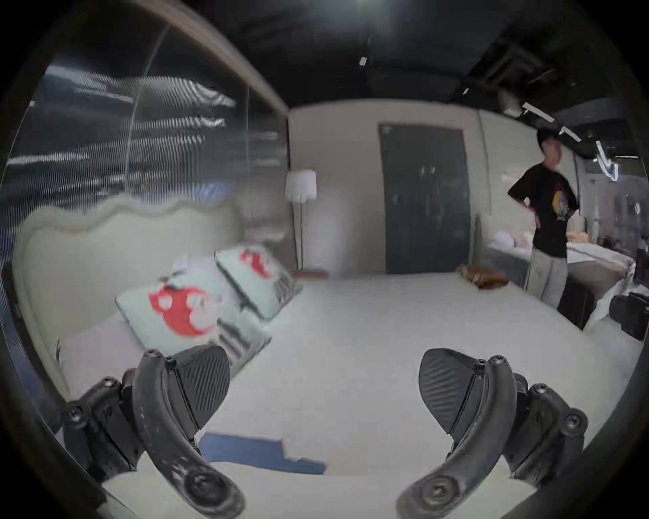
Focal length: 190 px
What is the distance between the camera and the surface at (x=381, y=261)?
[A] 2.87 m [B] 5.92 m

A

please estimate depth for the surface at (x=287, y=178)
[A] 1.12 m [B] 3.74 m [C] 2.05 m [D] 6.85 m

C

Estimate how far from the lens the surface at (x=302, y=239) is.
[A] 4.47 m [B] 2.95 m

B

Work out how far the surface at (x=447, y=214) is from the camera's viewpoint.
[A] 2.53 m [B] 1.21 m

A

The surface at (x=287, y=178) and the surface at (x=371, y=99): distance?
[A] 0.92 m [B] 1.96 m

B

